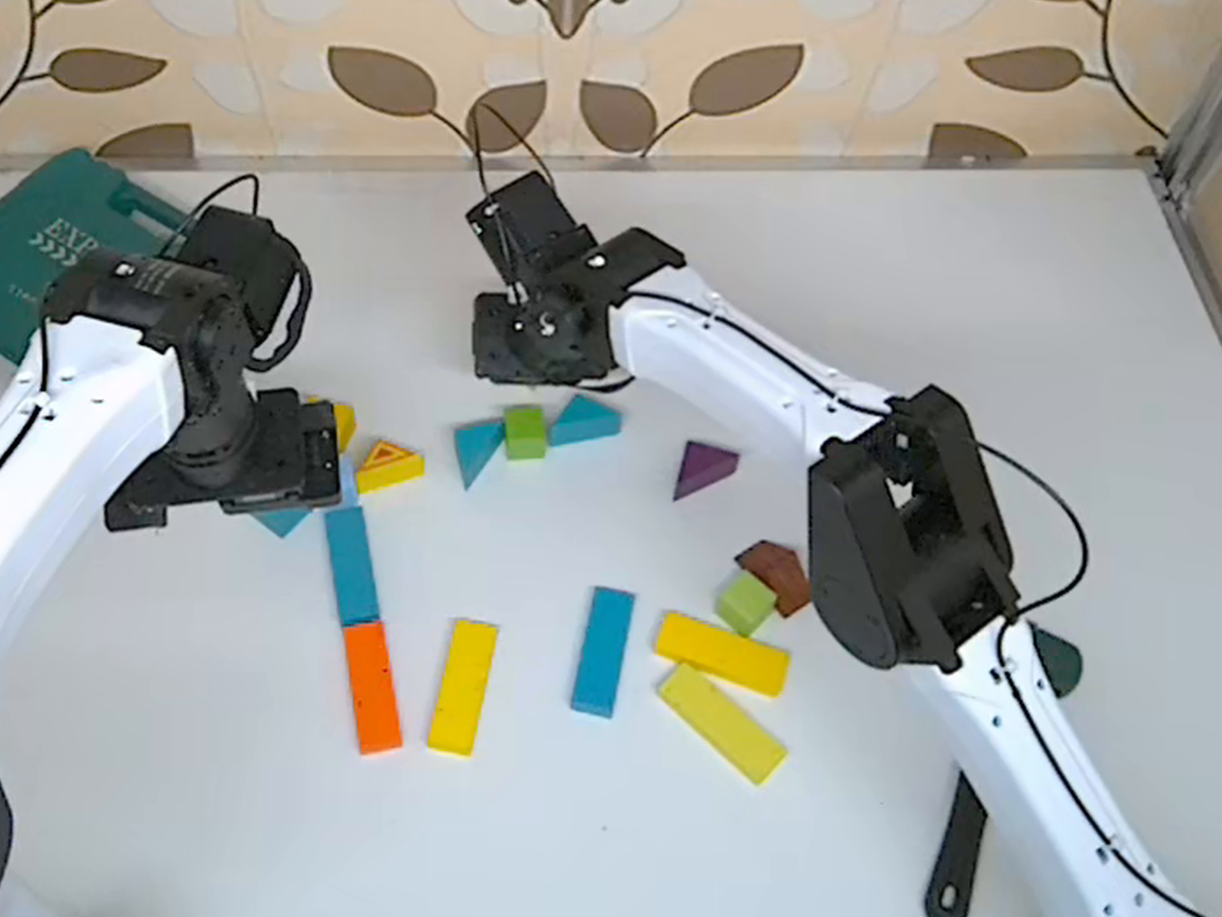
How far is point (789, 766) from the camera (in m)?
0.873
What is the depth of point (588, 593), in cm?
94.8
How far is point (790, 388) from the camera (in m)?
0.698
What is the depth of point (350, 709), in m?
0.896
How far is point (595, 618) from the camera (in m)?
0.935
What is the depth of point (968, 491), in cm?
67.0
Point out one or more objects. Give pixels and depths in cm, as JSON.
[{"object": "yellow rectangular block", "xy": [462, 686], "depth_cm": 90.4}, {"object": "orange rectangular block", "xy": [372, 695], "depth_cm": 90.1}, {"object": "purple triangle block", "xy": [697, 469], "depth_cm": 99.4}, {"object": "teal long block upright", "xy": [609, 632], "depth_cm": 93.2}, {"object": "yellow rectangular block", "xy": [683, 641], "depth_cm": 93.0}, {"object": "lime yellow rectangular block", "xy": [683, 686], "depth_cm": 90.1}]
